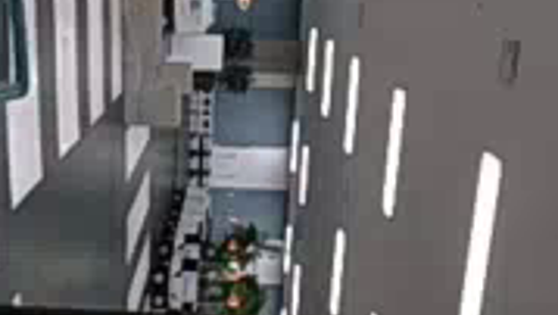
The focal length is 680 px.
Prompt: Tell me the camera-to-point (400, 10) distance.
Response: Approx. 683 centimeters.

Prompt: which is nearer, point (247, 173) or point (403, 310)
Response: Point (403, 310).

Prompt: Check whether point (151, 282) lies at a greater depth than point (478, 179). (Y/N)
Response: Y.

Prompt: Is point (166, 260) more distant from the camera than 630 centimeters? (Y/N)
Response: Y.

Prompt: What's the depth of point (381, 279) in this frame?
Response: Approx. 704 centimeters.

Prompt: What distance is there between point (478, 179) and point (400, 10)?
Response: Approx. 269 centimeters.

